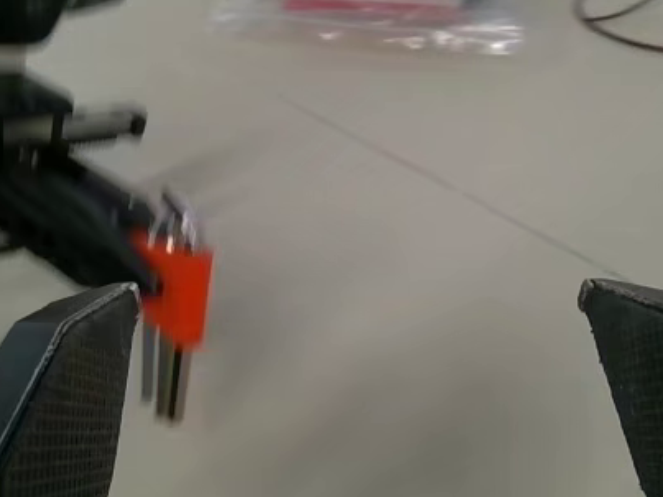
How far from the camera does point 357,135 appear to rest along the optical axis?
45.0 cm

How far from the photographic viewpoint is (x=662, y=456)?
0.09 metres

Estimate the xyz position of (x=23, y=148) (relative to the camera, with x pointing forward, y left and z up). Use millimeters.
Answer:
(216, 105, 34)

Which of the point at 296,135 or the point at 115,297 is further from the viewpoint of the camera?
the point at 296,135

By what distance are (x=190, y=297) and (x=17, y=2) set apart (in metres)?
0.10

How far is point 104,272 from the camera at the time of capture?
0.20 metres

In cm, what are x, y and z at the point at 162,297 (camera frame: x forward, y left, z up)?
(20.2, 5.3, -1.5)

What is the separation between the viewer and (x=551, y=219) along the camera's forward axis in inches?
15.01

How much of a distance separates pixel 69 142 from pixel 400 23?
37.6 centimetres

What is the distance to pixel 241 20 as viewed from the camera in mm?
574

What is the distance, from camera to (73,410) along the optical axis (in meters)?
0.07

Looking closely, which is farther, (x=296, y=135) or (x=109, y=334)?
(x=296, y=135)

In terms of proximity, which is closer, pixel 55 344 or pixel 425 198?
pixel 55 344

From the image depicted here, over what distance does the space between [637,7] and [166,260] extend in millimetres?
544

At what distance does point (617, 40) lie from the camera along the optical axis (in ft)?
1.80

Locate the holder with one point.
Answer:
[175,290]

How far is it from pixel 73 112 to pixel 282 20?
1.178ft

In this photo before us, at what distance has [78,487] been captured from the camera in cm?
7.1
